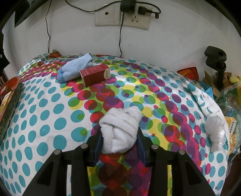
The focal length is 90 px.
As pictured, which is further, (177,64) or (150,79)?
(177,64)

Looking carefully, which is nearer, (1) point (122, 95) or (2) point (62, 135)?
(2) point (62, 135)

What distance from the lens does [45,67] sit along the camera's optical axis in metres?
0.26

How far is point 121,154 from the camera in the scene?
0.11m

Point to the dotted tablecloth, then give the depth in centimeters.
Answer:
[45, 113], 13.8 centimeters

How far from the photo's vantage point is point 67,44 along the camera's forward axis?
0.28m

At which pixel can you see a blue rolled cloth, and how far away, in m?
(74,69), 0.184 m

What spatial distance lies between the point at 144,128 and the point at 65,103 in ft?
0.49

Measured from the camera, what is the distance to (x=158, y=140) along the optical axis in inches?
4.81

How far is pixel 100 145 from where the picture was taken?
8.8 centimetres

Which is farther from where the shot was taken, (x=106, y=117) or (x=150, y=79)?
(x=150, y=79)

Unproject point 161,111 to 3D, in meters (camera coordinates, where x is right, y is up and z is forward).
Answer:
(0.079, -0.013, 0.157)

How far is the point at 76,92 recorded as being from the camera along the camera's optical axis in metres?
0.18

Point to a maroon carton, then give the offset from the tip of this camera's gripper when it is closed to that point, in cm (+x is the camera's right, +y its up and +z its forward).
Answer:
(95, 74), offset (-5.0, 9.7, 5.0)

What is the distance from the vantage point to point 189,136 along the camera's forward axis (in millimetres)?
123

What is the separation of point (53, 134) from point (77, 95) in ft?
0.29

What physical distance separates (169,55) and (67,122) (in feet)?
1.07

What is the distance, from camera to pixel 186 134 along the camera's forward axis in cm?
12.5

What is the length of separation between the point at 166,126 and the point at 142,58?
9.27 inches

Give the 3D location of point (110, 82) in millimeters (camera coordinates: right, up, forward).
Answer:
(-18, 47, 200)
